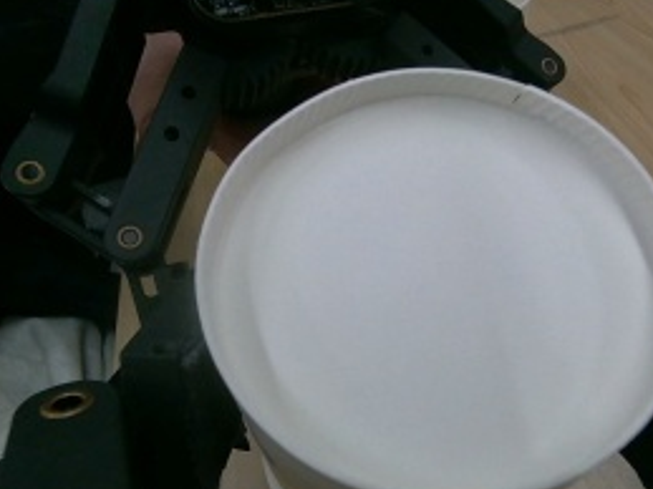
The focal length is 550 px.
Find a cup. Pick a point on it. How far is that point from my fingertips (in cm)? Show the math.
Where the fingertips would meet: at (412, 296), depth ≈ 11.2 cm
Cup: at (442, 273), depth ≈ 7.2 cm
Ahead = object depth − fingertip depth = 7.2 − 11.2 = -4.0 cm
Right of the fingertips ≈ 0.1 cm
Down from the fingertips ≈ -0.5 cm
Total distance = √(ahead² + right² + down²) = √((-4.0)² + 0.1² + (-0.5)²) = 4.0 cm
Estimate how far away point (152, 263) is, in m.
0.114
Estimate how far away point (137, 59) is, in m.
0.130
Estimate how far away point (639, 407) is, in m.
0.064
